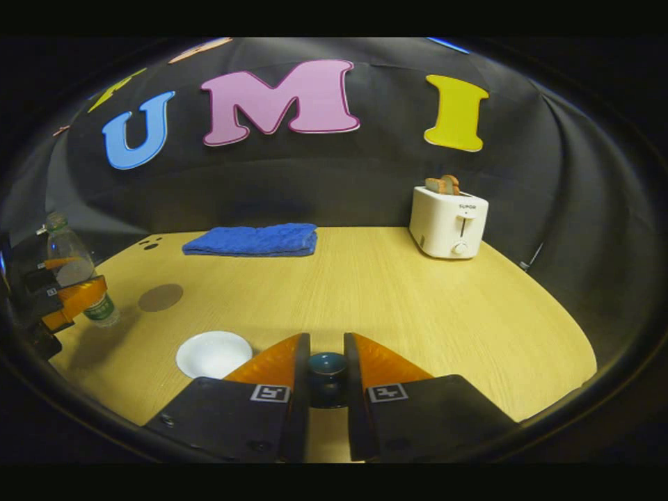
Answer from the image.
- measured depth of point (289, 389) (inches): 2.7
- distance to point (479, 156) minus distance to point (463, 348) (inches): 9.9
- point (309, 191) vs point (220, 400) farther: point (309, 191)
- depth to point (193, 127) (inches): 16.2
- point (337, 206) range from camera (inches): 24.1
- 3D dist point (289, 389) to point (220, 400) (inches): 1.1
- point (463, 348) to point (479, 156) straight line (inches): 22.2
